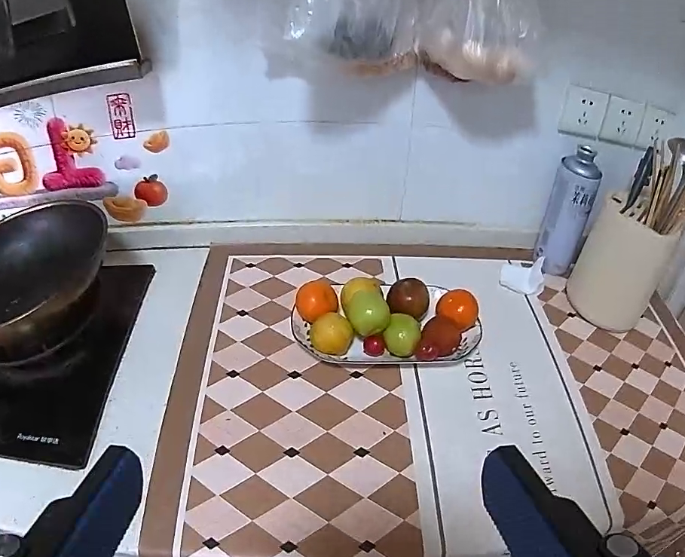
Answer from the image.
From where this photo was taken, how far away is point x=449, y=243?
A: 0.55 m B: 1.35 m C: 2.10 m D: 0.86 m
D
I'm trying to figure out if point x=417, y=555 or point x=349, y=288 is closer to the camera. Which?
A: point x=417, y=555 B: point x=349, y=288
A
How far away from the viewer does point x=365, y=442 sit?
A: 0.53 m B: 0.35 m C: 0.81 m D: 0.23 m
A
Depth order question: does point x=334, y=548 come after point x=295, y=123 going away from the camera?
A: No B: Yes
A
dist point x=120, y=102 to point x=349, y=288?
A: 0.48 m B: 0.28 m
A
